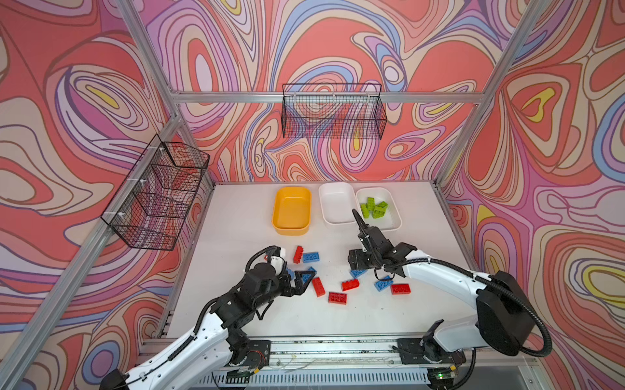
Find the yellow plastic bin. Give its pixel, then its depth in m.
(292, 215), 1.095 m
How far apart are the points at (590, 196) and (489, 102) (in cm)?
51.6
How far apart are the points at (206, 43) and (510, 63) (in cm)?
105.1
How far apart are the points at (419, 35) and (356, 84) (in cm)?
24.9
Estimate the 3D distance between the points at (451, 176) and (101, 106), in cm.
137.1
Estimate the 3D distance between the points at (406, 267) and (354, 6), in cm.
81.0
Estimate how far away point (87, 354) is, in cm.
57.6
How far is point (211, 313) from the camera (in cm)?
54.1
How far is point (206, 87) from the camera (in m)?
0.919
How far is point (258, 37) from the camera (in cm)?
81.1
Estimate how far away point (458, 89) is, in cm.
93.7
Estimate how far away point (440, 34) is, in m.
0.801
